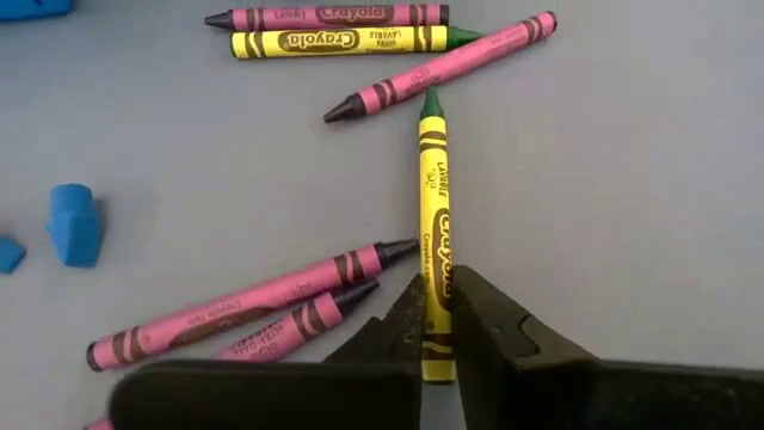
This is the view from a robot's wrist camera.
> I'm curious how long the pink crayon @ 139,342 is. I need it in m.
0.090 metres.
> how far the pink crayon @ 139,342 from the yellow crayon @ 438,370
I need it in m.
0.076 metres.
